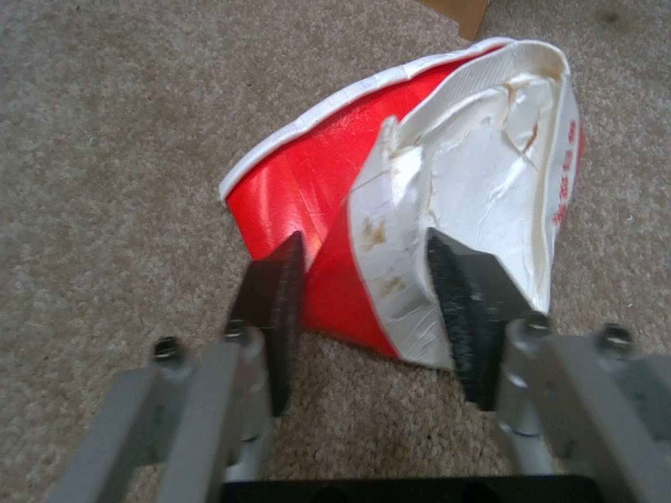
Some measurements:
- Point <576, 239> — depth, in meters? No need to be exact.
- 0.19 meters.
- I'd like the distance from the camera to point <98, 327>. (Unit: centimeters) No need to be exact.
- 17 centimeters.
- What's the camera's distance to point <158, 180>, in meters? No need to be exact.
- 0.20 meters.
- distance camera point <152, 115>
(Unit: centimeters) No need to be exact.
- 21 centimeters.
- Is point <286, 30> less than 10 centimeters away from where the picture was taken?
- No.
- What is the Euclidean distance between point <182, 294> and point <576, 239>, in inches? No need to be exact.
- 8 inches.
